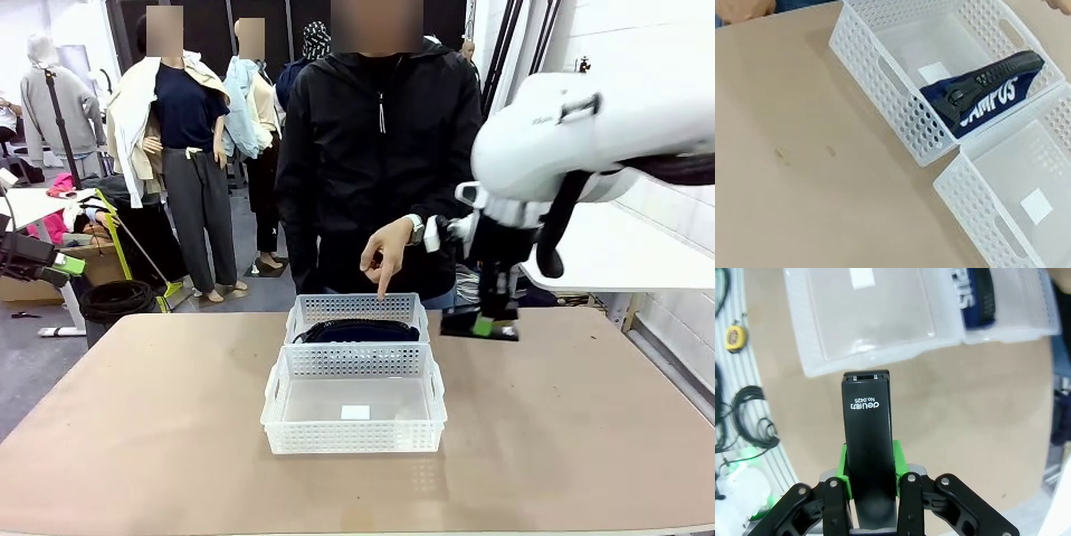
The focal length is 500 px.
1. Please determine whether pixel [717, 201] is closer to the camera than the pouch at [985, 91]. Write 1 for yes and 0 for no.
1
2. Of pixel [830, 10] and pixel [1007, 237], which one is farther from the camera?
pixel [830, 10]
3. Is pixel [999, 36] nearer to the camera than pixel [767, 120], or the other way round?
pixel [767, 120]
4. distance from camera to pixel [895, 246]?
around 487 mm
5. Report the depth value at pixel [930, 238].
around 514 mm
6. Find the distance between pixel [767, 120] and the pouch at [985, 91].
around 244 mm
